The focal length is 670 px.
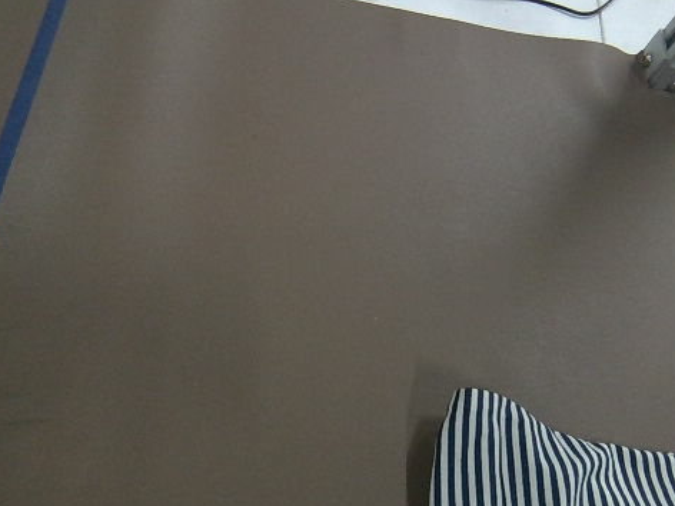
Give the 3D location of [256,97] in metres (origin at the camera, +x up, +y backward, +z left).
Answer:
(0.088, -0.383, 0.045)

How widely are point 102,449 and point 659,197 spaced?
0.337 metres

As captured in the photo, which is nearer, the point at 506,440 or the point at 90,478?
the point at 90,478

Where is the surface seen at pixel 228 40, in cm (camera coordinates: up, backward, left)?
(12.4, -39.8, 6.4)

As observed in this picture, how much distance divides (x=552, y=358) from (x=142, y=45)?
285 mm

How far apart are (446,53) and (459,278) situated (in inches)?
6.09

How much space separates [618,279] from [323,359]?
174mm

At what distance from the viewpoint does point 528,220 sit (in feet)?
1.229

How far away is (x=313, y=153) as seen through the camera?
37.3 cm

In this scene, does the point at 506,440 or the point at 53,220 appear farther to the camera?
the point at 53,220

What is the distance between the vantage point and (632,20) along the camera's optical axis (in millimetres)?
619

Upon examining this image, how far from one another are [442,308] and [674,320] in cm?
13.4

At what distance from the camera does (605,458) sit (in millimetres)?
316

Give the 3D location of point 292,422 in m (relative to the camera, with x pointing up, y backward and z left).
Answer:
(-0.078, -0.306, 0.021)

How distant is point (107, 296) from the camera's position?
32.0 centimetres

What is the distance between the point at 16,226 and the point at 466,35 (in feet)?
0.944

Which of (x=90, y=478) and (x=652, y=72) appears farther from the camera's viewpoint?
(x=652, y=72)

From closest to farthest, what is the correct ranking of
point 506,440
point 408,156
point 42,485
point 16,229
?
1. point 42,485
2. point 506,440
3. point 16,229
4. point 408,156

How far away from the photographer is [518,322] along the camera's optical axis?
13.62 inches

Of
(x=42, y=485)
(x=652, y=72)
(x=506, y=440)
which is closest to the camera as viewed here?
(x=42, y=485)

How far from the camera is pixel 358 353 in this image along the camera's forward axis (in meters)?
0.326

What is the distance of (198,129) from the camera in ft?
1.209

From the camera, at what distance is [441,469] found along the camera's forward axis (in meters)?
0.298
